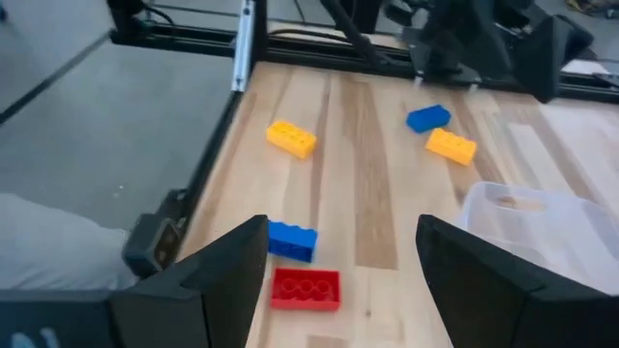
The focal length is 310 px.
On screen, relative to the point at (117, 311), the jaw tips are higher.
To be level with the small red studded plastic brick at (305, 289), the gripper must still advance 5.4 inches.
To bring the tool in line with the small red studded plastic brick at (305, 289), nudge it left.
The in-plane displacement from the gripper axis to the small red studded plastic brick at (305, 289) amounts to 0.7 inches to the left and 5.8 inches down.
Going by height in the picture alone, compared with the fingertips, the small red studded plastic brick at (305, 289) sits lower.
